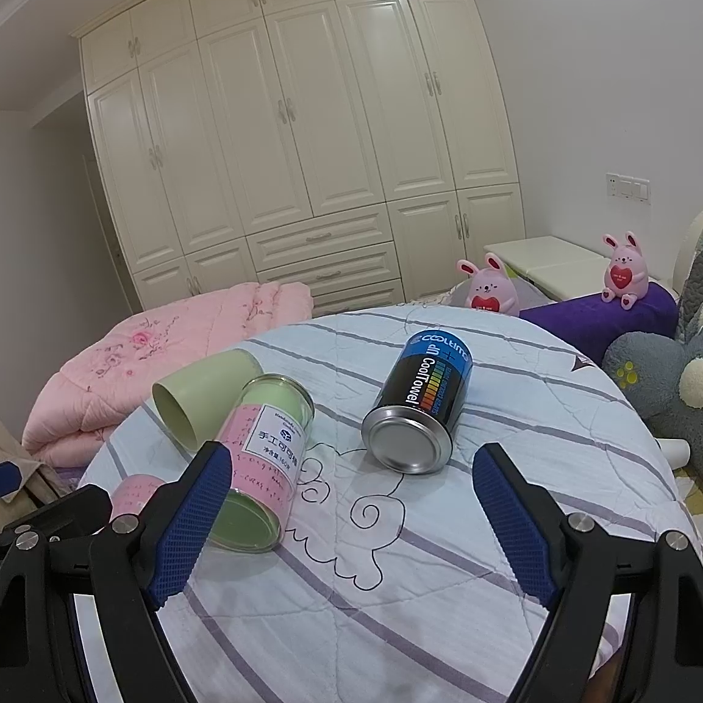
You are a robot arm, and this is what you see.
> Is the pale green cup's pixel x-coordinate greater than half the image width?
No
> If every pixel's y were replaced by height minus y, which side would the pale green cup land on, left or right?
Left
